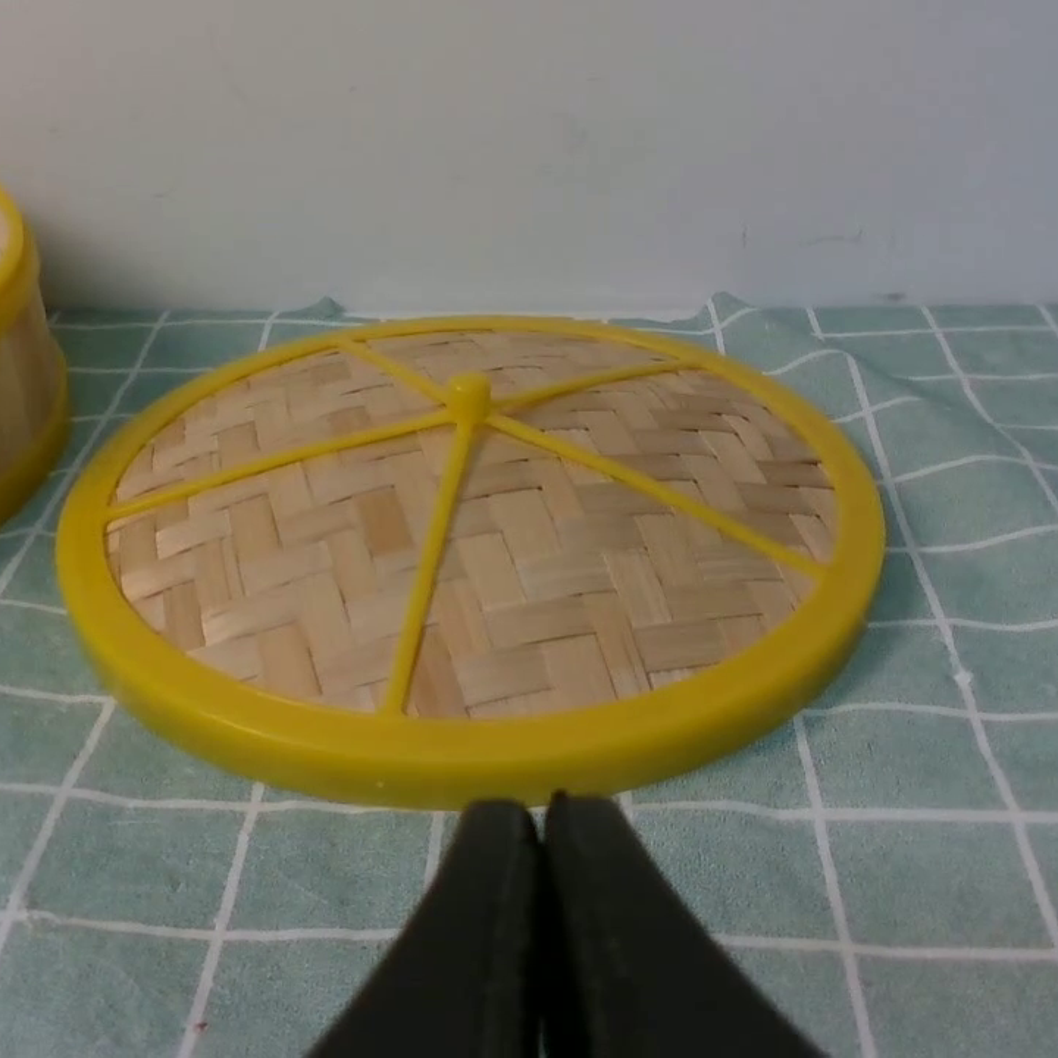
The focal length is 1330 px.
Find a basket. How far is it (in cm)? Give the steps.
Position in the image: (472, 553)
Opposite edges: (61, 585), (883, 539)
Size in pixels = sqrt((883 - 61)^2 + (585 - 539)^2) = 823 px
True size: about 22.2 cm
Depth = focal length * true size / size in pixels = 1330 * 22.2 / 823 = 35.9 cm
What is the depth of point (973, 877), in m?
0.286
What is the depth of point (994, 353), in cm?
48.4
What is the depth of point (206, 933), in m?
0.281
